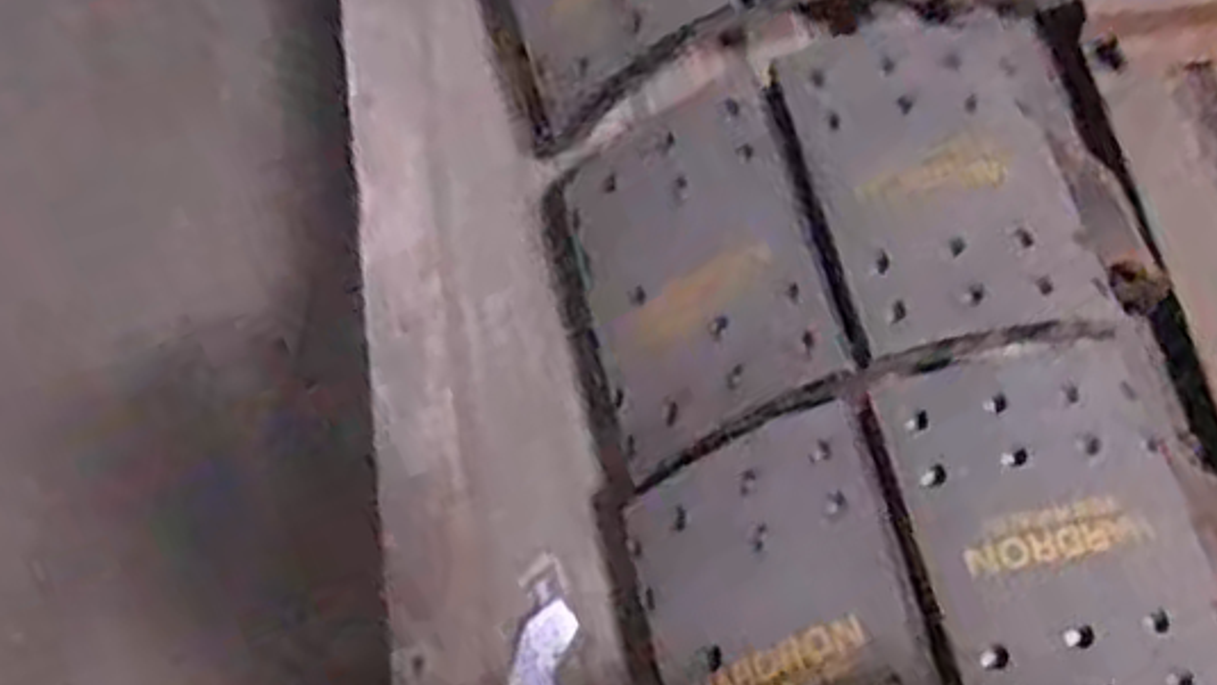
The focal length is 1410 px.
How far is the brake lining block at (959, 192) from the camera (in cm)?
77.3
